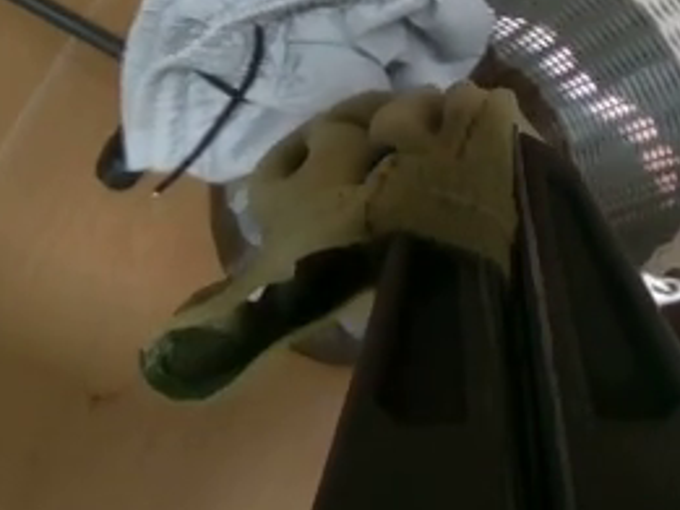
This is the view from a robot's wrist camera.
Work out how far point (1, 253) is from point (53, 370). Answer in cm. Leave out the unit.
10.3
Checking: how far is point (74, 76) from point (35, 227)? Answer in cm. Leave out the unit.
13.9
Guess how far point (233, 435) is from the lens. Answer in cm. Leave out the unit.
77.2
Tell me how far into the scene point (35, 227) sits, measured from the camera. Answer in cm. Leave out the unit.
72.9
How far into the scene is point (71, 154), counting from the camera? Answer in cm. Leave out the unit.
74.9
